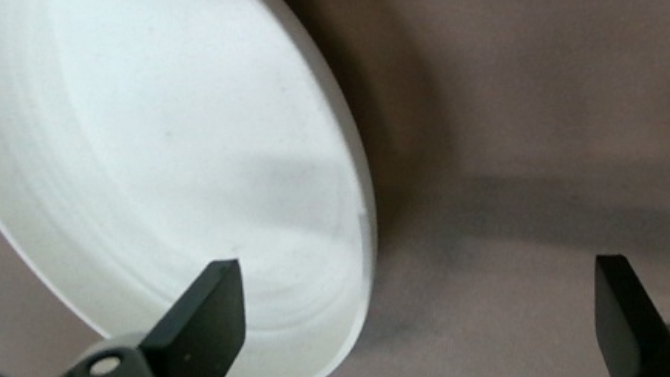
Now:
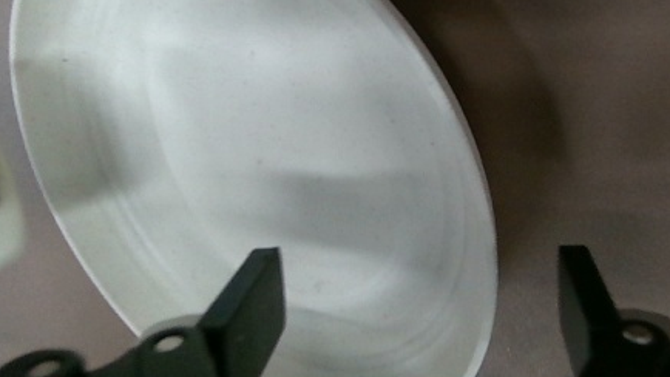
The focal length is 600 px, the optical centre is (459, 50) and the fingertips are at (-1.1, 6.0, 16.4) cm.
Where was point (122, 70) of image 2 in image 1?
[33, 48]
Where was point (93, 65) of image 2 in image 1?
[4, 45]
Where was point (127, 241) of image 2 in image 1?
[53, 215]
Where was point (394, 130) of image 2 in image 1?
[285, 98]
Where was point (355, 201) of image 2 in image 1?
[258, 167]
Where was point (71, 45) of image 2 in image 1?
out of view
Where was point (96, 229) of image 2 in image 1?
[21, 204]
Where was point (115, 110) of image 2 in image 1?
[30, 89]
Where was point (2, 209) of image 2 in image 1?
out of view
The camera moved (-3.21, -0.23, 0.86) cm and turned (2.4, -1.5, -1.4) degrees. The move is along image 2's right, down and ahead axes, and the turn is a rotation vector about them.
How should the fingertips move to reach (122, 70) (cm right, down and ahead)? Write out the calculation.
Same point in image 1: (33, 48)
Lens distortion: small
Corrected for the turn = (33, 48) rotated by (-2.4, 1.5, 1.4) degrees = (56, 63)
Parallax in x = 56 - 122 = -66 px
Pixels from centre = 56 - 459 = -403 px
Depth = (focal length * move right - pixels from centre * move ahead) / parallax = (600 * (-3.21) - (-403) * 0.86) / (-66) = (-1926 - (-346.58)) / (-66) = -1579.42 / (-66) = 23.9 cm
Right of the camera ~ -13.6 cm
Down from the camera ~ 0.8 cm
Offset = (right, down, depth) - fingertips = (-13.6, 0.8, 23.9) - (-1.1, 6.0, 16.4) = (-12.5, -5.2, 7.5) cm
Is that point where the fingertips would close? no
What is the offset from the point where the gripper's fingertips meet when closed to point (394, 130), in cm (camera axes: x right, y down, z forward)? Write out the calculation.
Same point in image 1: (285, 98)
Lens distortion: small
Corrected for the turn = (285, 98) rotated by (-2.4, 1.5, 1.4) degrees = (300, 119)
Parallax in x = 300 - 394 = -94 px
Pixels from centre = 300 - 459 = -159 px
Depth = (focal length * move right - pixels from centre * move ahead) / parallax = (600 * (-3.21) - (-159) * 0.86) / (-94) = (-1926 - (-136.74)) / (-94) = -1789.26 / (-94) = 19.0 cm
Right of the camera = (x - centre x) * depth / focal length = (394 - 459) * 19.0 / 600 = -2.1 cm
Down from the camera = (y - centre y) * depth / focal length = (130 - 50) * 19.0 / 600 = 2.5 cm
Offset = (right, down, depth) - fingertips = (-2.1, 2.5, 19.0) - (-1.1, 6.0, 16.4) = (-1.0, -3.5, 2.6) cm
Is that point where the fingertips would close? no
